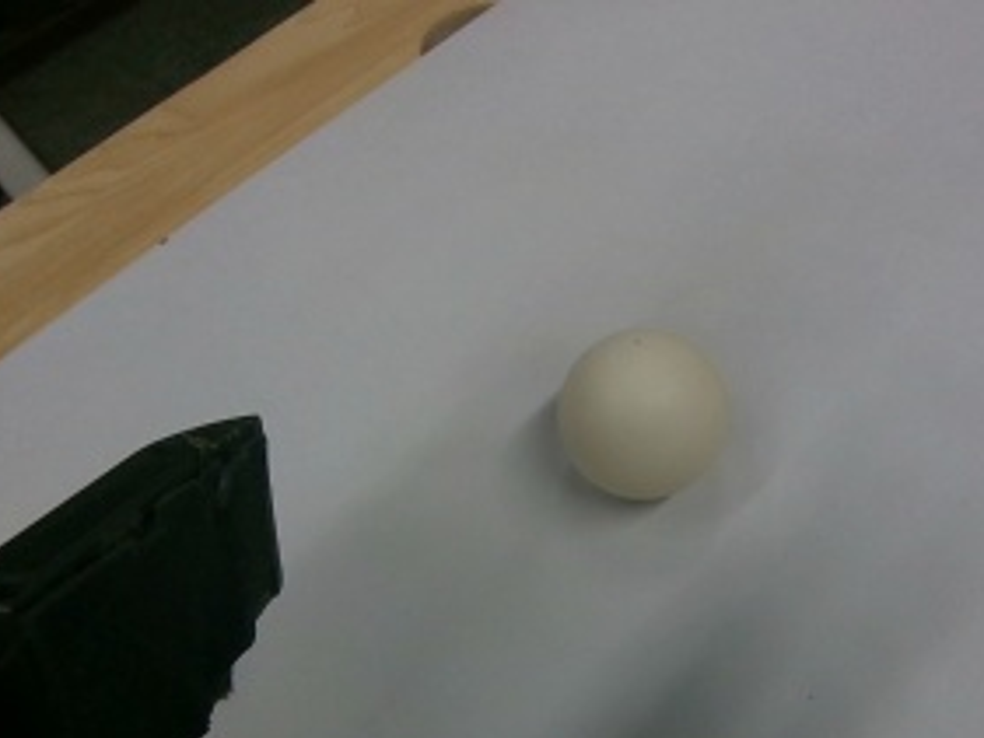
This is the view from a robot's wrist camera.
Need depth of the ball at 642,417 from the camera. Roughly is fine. 17 centimetres
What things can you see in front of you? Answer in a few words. White ball, white surface, wooden edge, dark gripper finger
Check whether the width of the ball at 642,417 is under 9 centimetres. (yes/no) yes
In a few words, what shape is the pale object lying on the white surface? Round, like a sphere
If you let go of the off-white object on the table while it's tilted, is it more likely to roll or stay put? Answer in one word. Roll
